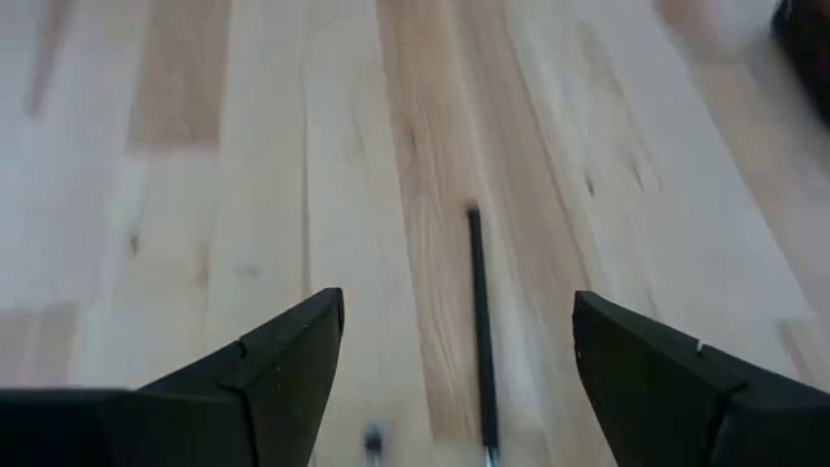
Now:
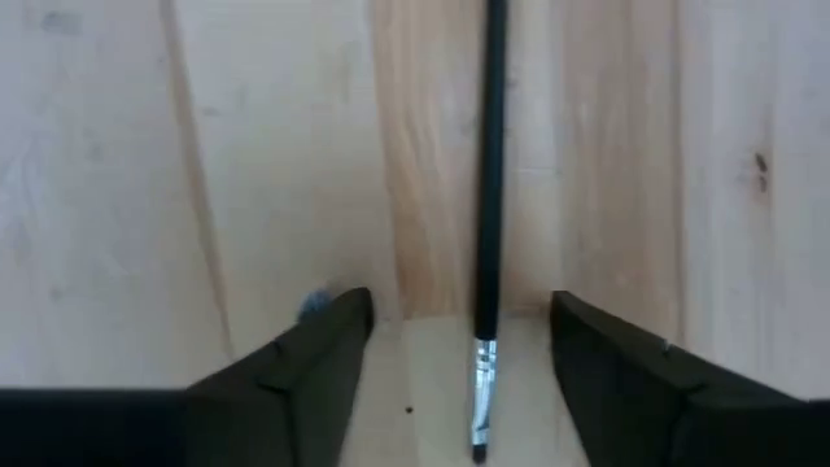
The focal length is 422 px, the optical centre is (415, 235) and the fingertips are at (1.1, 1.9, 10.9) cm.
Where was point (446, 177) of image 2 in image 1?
[456, 341]
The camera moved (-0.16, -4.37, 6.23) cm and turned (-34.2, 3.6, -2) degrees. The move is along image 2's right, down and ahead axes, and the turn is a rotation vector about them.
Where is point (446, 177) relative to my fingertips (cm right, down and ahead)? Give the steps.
Same point in image 1: (456, 341)
Lens distortion: small
Corrected for the turn = (456, 341) rotated by (34.2, -3.6, 2) degrees = (430, 82)
Parallax in y = 82 - 177 = -95 px
Pixels from centre = 82 - 235 = -153 px
Depth = (focal length × move down - pixels from centre × move ahead) / parallax = (422 × (-4.37) - (-153) × 6.23) / (-95) = (-1844.14 - (-953.19)) / (-95) = -890.95 / (-95) = 9.4 cm
Right of the camera = (x - centre x) × depth / focal length = (446 - 415) × 9.4 / 422 = 0.7 cm
Down from the camera = (y - centre y) × depth / focal length = (177 - 235) × 9.4 / 422 = -1.3 cm
Offset = (right, down, depth) - fingertips = (0.7, -1.3, 9.4) - (1.1, 1.9, 10.9) = (-0.4, -3.2, -1.5) cm
Is that point where the fingertips would close? no
